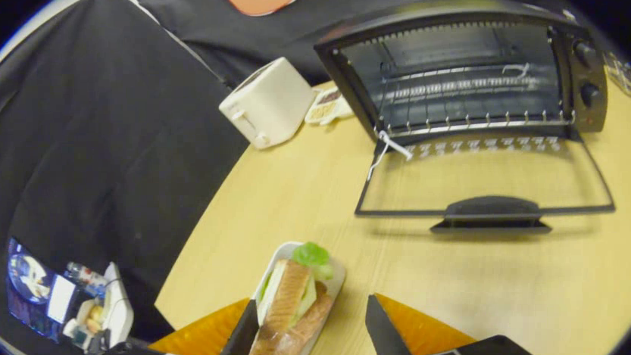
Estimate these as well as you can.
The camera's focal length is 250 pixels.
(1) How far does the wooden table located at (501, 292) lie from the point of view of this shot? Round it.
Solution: 0.15 m
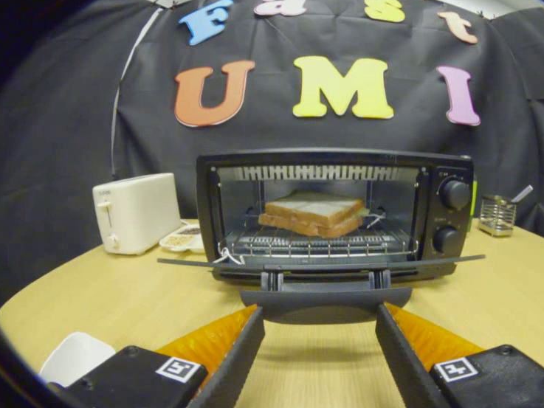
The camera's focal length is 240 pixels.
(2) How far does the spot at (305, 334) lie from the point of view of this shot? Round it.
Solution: 0.20 m
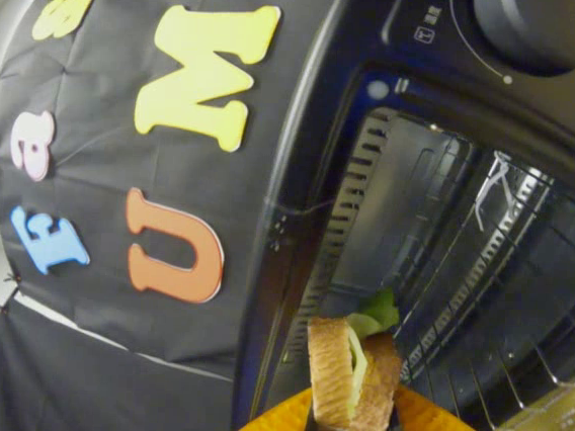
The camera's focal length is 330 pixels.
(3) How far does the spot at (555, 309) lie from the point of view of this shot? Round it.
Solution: 0.16 m
